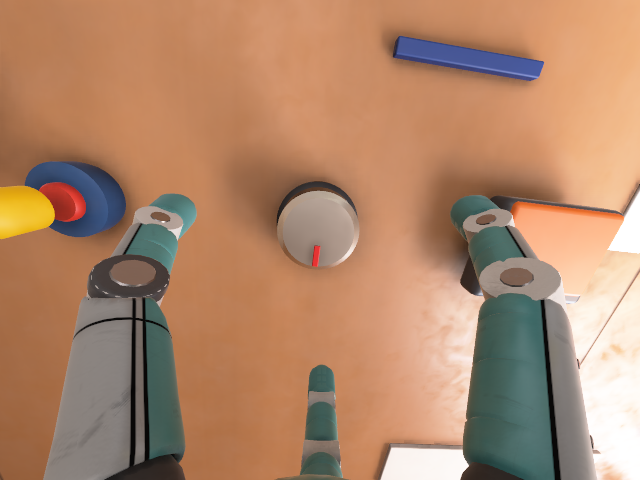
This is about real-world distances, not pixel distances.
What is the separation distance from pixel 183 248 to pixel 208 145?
0.12 meters

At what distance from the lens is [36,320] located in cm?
29.1

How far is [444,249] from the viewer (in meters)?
0.28

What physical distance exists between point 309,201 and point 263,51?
14.2cm

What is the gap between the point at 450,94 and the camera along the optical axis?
0.744 feet

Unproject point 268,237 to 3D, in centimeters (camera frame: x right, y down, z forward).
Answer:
(-5.9, -0.3, 26.7)

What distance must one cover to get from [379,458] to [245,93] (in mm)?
589

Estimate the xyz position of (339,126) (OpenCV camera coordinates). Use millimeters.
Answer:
(20, -114, 232)

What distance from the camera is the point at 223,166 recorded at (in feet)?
0.79

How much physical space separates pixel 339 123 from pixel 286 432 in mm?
462

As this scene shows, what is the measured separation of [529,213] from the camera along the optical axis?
8.67 inches

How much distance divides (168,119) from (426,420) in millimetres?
550

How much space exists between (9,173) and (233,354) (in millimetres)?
310

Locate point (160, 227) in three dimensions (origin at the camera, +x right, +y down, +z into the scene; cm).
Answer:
(-5.9, -0.5, 8.6)

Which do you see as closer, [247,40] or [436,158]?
[247,40]

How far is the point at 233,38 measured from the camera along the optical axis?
205 mm

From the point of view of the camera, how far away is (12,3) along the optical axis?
0.19 m

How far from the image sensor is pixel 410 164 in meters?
0.25

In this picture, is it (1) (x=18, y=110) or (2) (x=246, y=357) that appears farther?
(2) (x=246, y=357)

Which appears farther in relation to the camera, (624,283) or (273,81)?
(624,283)

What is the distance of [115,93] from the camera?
0.21m
